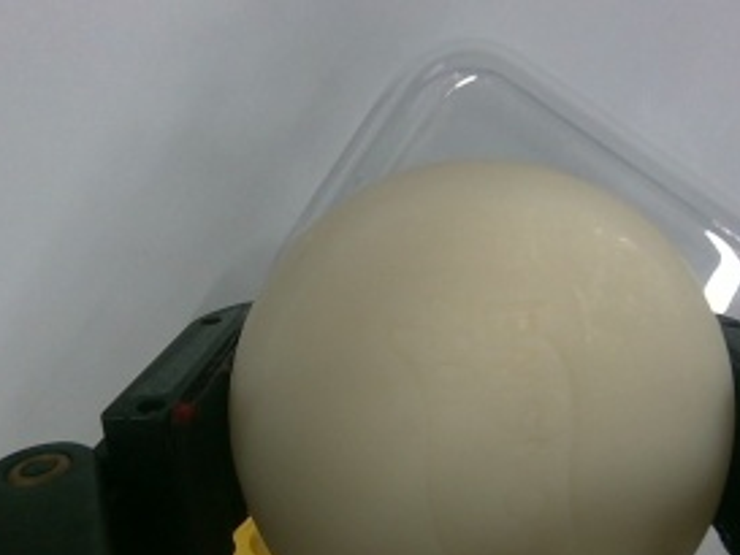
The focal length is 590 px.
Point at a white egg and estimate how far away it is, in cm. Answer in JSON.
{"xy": [483, 393], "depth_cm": 6.9}
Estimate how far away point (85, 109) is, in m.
0.191
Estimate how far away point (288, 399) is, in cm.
7.4
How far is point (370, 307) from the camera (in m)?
0.071
